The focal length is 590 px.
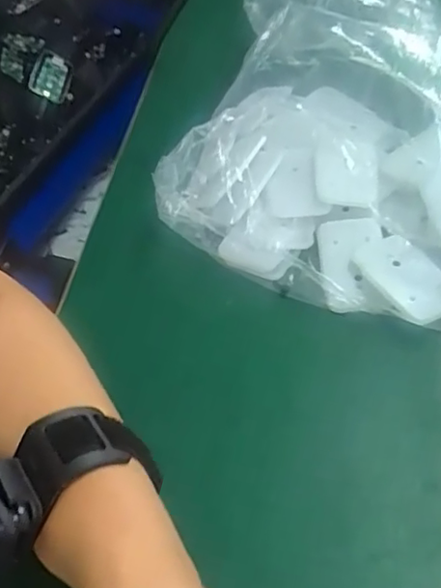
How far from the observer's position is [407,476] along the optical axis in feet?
0.94

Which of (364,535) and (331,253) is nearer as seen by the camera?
(364,535)

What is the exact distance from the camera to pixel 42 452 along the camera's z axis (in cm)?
23.2

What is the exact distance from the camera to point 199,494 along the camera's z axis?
29.7 cm

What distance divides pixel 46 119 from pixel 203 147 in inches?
17.17

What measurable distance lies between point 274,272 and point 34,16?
703 millimetres

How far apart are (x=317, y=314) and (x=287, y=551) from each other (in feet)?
0.48

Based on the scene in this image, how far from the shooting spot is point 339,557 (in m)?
0.27

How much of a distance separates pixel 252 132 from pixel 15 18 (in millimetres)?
597

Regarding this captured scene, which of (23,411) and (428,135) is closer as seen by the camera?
(23,411)

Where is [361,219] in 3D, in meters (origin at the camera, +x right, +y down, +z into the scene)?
(0.093, -0.047, 0.397)

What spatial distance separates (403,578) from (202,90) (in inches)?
18.62

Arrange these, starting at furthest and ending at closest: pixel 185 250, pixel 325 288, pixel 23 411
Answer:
1. pixel 185 250
2. pixel 325 288
3. pixel 23 411

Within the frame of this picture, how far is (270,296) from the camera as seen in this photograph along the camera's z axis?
381mm

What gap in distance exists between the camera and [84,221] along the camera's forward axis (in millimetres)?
799

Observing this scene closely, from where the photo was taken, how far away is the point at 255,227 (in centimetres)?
39.9

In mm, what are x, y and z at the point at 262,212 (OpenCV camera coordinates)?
(29, -51, 400)

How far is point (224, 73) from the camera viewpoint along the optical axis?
605mm

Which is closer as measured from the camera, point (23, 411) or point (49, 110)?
point (23, 411)

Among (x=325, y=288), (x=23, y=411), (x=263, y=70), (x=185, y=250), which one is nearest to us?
(x=23, y=411)

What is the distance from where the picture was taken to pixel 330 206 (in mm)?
403

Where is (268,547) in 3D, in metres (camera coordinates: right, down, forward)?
(0.024, 0.127, 0.279)

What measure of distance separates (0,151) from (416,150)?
20.30 inches
